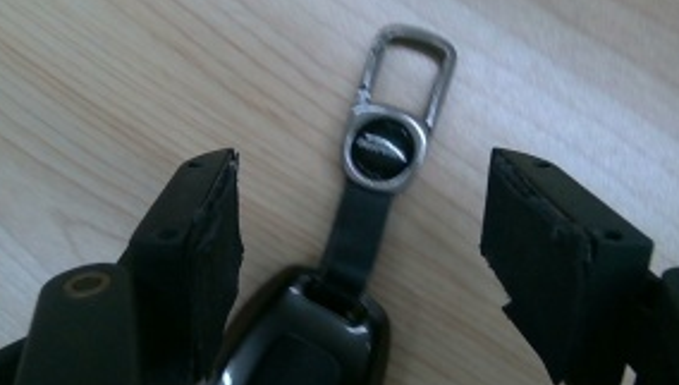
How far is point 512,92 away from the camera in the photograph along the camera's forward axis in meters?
0.14

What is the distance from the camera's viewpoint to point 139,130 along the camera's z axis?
0.458ft

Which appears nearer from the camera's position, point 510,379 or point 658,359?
point 658,359

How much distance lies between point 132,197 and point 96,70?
0.04 meters

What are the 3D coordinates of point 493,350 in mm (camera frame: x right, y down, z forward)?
(39, 40, 136)

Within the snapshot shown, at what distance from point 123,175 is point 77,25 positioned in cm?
4.5

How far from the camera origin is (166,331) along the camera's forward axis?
0.07 metres

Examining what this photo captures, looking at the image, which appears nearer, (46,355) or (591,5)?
(46,355)

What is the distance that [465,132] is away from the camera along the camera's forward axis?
0.448 feet

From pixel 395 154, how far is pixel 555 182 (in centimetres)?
4.9

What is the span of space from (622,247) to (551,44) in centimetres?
8.2

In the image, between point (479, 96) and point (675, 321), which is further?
point (479, 96)

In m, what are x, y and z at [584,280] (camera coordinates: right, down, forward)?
(0.033, 0.012, 0.073)

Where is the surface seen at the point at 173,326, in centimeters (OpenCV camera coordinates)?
(-2.3, 1.8, 7.2)

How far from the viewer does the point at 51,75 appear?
0.14 m

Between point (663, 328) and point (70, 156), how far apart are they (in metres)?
0.14

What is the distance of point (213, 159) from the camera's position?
94 millimetres

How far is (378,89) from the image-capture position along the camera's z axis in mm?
137

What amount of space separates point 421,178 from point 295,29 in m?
0.05

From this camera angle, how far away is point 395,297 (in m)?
0.14

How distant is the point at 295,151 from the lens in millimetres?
138
